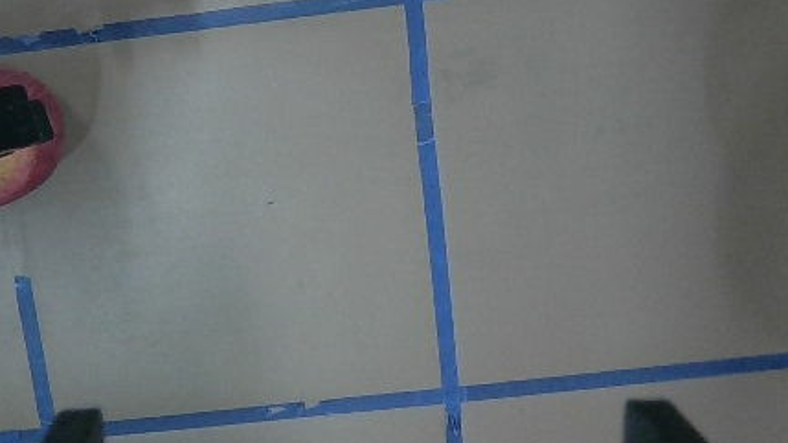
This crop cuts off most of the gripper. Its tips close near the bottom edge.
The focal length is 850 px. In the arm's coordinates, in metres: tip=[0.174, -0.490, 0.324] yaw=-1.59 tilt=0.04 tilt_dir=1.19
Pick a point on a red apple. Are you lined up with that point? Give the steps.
Red apple: pixel (0, 181)
Where the gripper would land: (341, 160)
Gap right in the image ≈ -0.176 m
Gap up in the image ≈ 0.001 m
Image right, in the arm's axes = (cos(yaw), sin(yaw)) = (cos(-1.59), sin(-1.59)) = (-0.019, -1.000)
Image up, in the arm's axes = (-sin(yaw), cos(yaw)) = (1.000, -0.019)
Move = gap right · image right + gap up · image up = -0.176 · (-0.019, -1.000) + 0.001 · (1.000, -0.019) = (0.004, 0.176) m
Goal = tip + move = (0.174, -0.490) + (0.004, 0.176) = (0.178, -0.314) m
Distance to move = √(0.004² + 0.176²) = 0.176 m
Lined up (within 0.02 m)? 0.176 ≥ 0.02, so no
